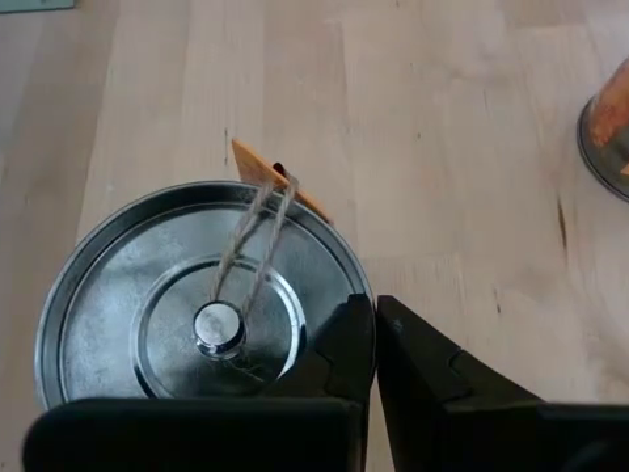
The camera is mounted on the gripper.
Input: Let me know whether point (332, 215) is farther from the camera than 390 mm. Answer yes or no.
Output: no
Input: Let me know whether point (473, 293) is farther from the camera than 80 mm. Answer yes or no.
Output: yes
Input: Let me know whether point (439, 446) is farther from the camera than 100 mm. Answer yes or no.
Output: no
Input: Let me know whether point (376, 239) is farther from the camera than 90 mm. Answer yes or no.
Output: yes
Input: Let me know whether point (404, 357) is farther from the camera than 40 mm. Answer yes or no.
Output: yes
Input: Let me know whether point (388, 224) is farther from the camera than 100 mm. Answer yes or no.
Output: yes
